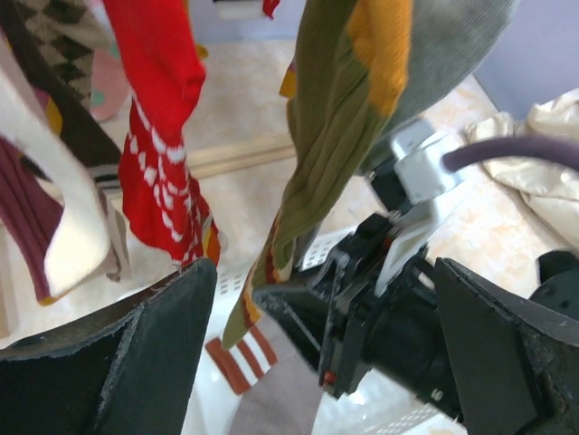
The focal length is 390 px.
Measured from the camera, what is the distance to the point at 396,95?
0.122 metres

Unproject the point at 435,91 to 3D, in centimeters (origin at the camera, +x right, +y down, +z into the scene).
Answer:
(6.0, -5.1, 15.5)

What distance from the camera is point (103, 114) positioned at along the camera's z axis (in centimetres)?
53.5

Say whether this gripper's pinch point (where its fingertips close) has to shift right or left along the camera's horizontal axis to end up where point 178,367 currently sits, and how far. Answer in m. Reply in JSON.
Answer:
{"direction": "left", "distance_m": 0.045}

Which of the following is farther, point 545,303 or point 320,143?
point 320,143

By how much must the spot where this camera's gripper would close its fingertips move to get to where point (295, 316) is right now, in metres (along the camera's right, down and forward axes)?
(-0.009, 0.045, 0.107)

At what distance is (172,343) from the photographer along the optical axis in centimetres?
11.2

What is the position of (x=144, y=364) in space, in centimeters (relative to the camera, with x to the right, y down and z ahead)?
(-3.4, 3.5, 9.5)

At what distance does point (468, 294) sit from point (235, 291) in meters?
0.364

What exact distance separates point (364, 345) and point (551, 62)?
2.349 feet

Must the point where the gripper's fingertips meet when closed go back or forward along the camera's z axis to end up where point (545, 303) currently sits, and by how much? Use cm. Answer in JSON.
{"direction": "back", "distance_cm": 2.5}

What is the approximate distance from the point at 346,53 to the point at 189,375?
0.123 metres

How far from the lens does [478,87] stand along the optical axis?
0.731 m

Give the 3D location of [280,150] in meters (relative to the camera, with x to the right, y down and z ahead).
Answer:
(-0.013, -0.098, 0.579)

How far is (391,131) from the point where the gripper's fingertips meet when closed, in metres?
0.064

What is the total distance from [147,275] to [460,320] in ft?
1.339

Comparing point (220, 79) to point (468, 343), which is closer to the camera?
point (468, 343)

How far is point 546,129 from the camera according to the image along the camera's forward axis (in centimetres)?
57.6

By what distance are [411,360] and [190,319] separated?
4.62 inches

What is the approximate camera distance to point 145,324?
0.096 meters

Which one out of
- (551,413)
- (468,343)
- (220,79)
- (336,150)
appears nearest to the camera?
(551,413)

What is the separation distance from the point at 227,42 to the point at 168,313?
665 mm

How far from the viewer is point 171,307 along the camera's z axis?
0.112 m

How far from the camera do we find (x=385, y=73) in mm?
121

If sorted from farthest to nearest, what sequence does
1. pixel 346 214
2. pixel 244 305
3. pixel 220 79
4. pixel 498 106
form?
pixel 498 106
pixel 220 79
pixel 346 214
pixel 244 305

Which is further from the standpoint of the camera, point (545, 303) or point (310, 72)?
point (310, 72)

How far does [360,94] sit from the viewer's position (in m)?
0.139
